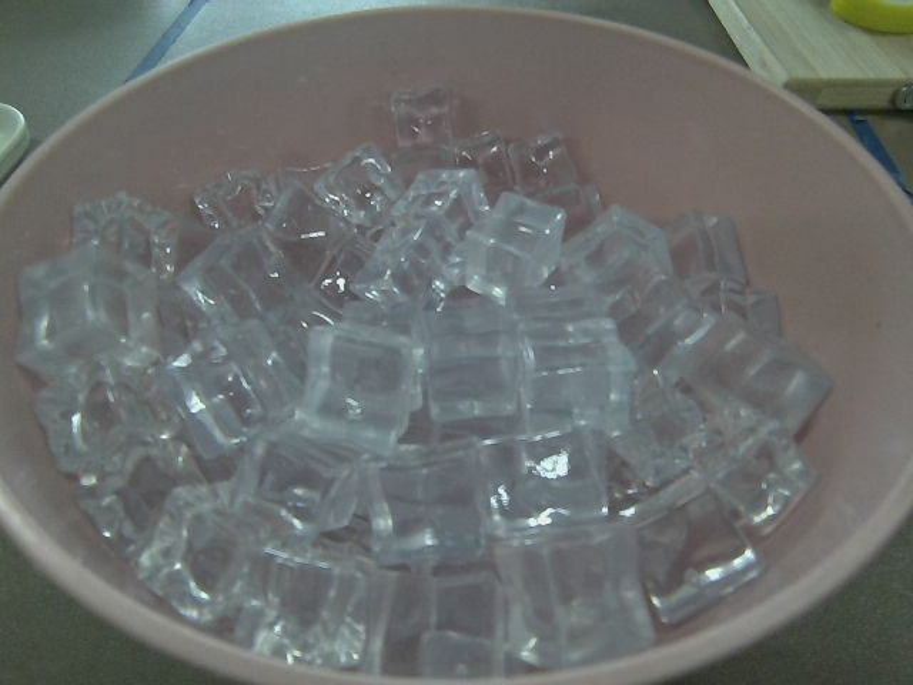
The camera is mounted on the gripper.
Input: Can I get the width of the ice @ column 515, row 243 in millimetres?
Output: 27 millimetres
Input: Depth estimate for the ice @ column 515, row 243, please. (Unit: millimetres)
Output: 190 millimetres
